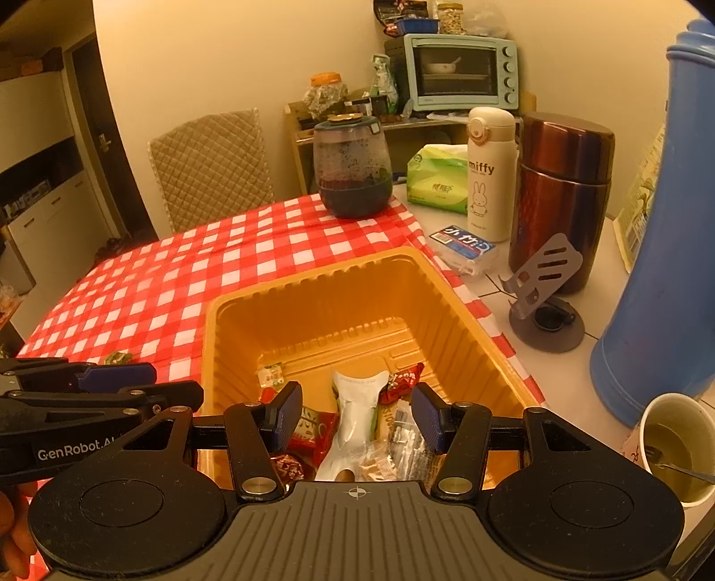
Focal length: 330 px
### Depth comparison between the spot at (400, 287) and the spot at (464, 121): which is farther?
the spot at (464, 121)

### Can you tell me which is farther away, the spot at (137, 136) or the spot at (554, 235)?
the spot at (137, 136)

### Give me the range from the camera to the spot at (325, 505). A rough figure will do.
0.05 m

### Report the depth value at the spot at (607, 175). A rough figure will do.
0.25 m

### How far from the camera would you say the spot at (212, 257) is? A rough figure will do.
0.50 m

